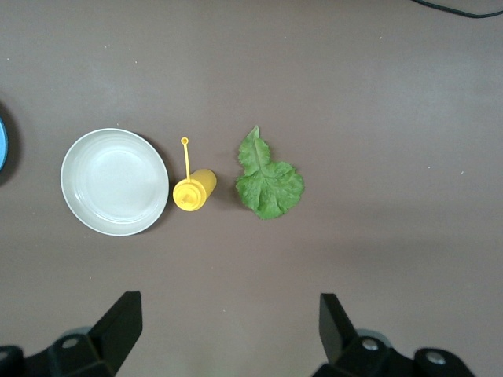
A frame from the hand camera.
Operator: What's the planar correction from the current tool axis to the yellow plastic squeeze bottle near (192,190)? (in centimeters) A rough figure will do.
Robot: Move 7 centimeters left and 3 centimeters up.
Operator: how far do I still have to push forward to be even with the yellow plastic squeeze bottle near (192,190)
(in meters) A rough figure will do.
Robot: It's 0.26 meters.
